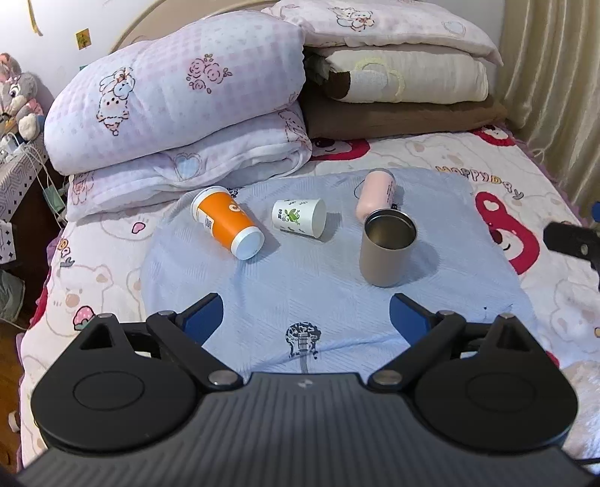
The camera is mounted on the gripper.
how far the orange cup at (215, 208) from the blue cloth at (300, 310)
The estimated distance from the blue cloth at (300, 310) to the orange cup at (215, 208) is 22 cm.

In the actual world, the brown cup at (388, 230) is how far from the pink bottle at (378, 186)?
The distance of the brown cup at (388, 230) from the pink bottle at (378, 186) is about 13 cm.

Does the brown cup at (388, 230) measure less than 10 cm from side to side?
yes

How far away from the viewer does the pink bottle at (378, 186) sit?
The pink bottle at (378, 186) appears at a camera distance of 49 cm.

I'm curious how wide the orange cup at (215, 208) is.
Side to side, the width of the orange cup at (215, 208) is about 7 cm.

